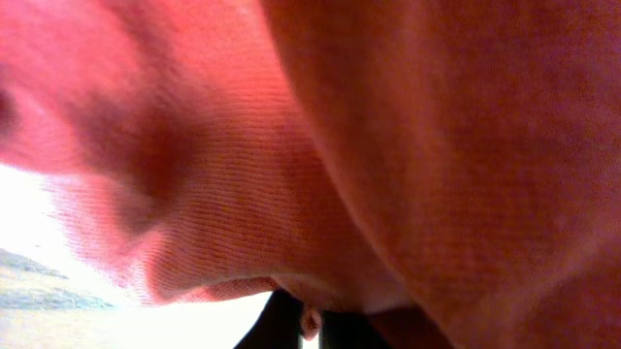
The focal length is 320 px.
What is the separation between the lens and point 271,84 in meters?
0.069

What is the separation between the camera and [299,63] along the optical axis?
63 millimetres

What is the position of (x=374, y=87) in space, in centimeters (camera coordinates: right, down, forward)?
(1.3, -1.7, 6.3)

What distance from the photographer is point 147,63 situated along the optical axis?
0.070 m

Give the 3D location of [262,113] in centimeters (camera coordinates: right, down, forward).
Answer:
(-1.0, -1.3, 7.1)

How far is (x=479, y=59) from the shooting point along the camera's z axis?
6.0cm

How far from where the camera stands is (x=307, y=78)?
0.064 m

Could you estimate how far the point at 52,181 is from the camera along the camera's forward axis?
0.079 metres

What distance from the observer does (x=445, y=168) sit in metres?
0.064

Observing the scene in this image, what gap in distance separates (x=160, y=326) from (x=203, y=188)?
0.064 meters

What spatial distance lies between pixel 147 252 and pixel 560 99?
10.0cm

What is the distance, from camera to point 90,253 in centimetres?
8.5

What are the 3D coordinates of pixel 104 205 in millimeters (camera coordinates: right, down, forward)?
(-52, 8, 80)

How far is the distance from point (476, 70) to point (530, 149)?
19 millimetres

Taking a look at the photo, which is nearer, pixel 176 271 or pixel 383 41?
pixel 383 41

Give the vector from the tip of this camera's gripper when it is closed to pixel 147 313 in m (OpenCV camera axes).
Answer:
(-0.054, 0.013, 0.011)

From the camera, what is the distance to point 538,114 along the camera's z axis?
0.060 metres

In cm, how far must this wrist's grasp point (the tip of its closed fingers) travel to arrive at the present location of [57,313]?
8.6

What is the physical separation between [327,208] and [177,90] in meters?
0.044

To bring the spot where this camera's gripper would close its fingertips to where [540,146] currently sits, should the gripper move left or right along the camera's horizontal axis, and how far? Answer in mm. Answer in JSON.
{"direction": "right", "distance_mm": 46}

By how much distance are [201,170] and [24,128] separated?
0.144ft

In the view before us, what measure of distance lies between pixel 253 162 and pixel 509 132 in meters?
0.054
